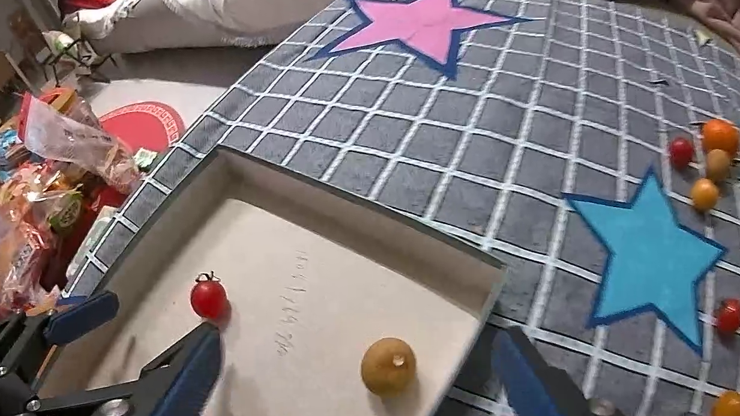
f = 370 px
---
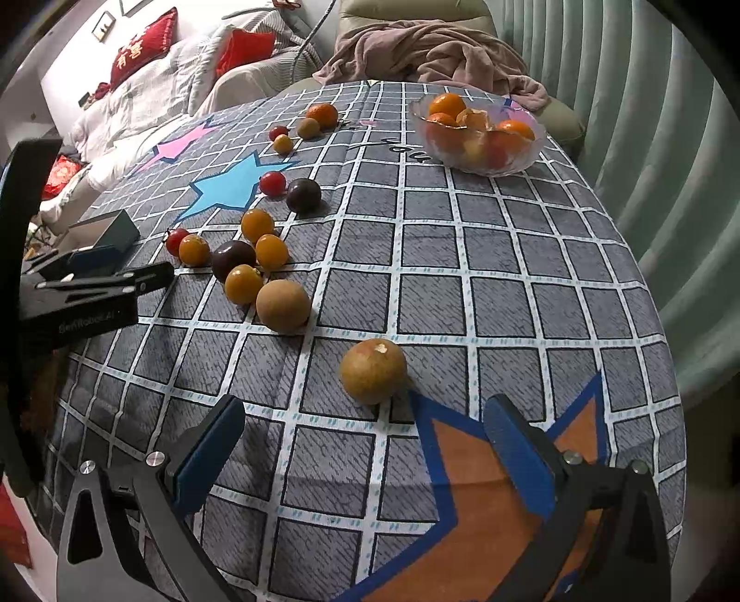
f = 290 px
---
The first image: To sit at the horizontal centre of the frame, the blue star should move left.
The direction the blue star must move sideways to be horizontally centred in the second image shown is right.
